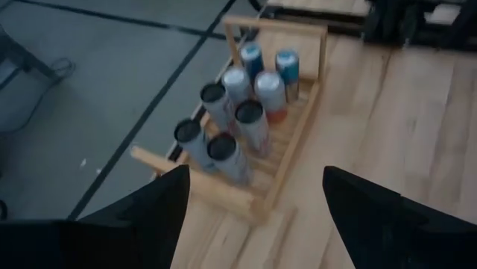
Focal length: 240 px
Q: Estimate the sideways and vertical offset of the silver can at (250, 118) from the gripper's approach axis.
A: Right 0.8cm and down 6.3cm
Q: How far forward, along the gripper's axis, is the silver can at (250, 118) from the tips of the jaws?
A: About 32.8cm
